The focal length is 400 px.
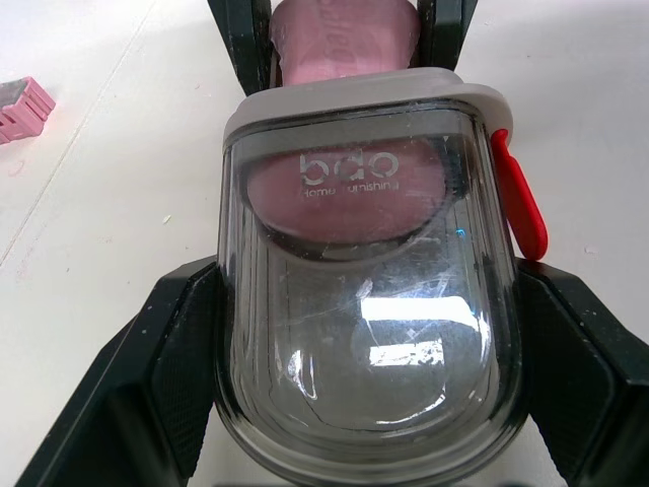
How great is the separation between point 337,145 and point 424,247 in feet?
0.10

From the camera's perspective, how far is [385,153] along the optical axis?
8.9 cm

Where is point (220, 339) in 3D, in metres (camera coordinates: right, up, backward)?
(-0.022, -0.020, -0.084)

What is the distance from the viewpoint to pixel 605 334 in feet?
0.20

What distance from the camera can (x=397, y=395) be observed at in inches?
2.91

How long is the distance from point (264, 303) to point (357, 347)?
21 mm

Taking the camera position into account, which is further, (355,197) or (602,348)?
(355,197)

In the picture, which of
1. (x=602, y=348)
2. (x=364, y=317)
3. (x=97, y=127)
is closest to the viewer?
(x=602, y=348)

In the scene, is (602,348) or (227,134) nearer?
(602,348)

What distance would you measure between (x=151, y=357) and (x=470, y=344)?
0.183 feet

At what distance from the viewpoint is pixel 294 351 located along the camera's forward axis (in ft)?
0.26

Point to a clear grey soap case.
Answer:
(370, 303)

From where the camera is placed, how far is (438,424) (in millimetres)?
72

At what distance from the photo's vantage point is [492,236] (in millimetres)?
83

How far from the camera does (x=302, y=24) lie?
11.7cm

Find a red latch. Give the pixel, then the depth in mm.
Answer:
(518, 198), 91 mm

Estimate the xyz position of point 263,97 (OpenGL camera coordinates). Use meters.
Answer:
(-0.016, 0.037, -0.100)

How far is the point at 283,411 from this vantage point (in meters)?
0.08
